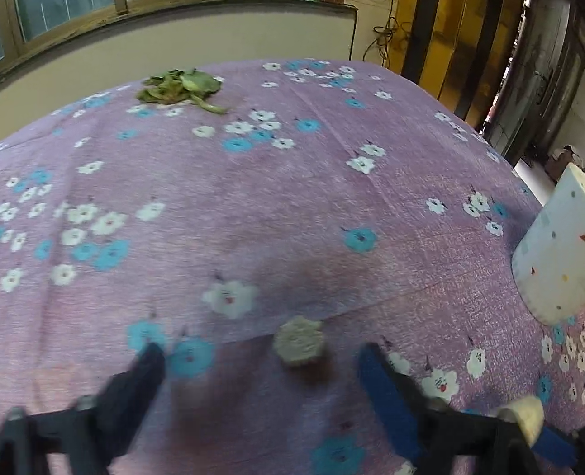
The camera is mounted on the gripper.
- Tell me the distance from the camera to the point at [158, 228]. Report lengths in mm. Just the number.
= 168
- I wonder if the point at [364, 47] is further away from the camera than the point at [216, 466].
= yes
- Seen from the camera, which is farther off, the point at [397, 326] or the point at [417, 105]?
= point at [417, 105]
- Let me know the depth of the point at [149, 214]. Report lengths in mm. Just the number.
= 175
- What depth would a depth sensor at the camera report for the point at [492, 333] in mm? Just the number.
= 144
